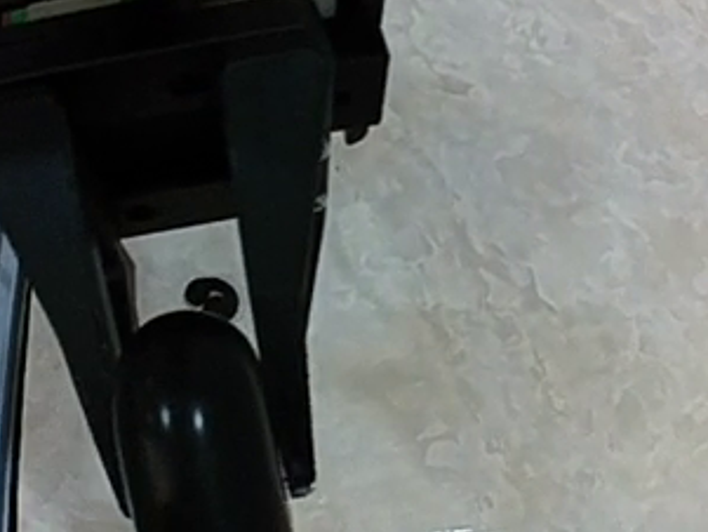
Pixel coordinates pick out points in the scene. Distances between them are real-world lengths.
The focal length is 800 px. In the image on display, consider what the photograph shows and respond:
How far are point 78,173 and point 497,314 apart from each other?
0.299m

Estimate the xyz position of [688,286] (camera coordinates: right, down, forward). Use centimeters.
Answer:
(18.6, 1.3, 42.1)

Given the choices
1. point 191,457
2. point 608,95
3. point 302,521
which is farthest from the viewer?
point 608,95

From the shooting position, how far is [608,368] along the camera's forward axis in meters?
0.397

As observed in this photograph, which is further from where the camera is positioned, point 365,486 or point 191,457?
point 365,486

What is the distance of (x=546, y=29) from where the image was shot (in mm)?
496

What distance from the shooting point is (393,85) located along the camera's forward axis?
18.27 inches

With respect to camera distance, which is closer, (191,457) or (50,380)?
(191,457)

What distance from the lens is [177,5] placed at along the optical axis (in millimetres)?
142

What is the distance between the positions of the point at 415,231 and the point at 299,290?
0.292 metres

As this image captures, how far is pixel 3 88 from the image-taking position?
13.3 cm

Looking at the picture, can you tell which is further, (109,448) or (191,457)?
(109,448)

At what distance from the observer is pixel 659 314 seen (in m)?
0.413

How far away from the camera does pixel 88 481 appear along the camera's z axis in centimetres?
35.2

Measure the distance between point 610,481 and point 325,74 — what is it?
301mm

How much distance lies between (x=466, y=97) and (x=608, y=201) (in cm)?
10.3

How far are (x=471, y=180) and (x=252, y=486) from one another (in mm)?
347

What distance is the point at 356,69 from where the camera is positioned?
0.166m

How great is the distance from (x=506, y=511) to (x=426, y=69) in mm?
260

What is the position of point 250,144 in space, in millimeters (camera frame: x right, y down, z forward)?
(-18, -20, 134)

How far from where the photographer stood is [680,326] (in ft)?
1.348

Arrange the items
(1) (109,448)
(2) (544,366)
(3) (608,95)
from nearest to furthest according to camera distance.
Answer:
(1) (109,448), (2) (544,366), (3) (608,95)

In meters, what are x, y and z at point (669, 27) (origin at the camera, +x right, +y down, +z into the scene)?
(0.219, -0.163, 0.510)
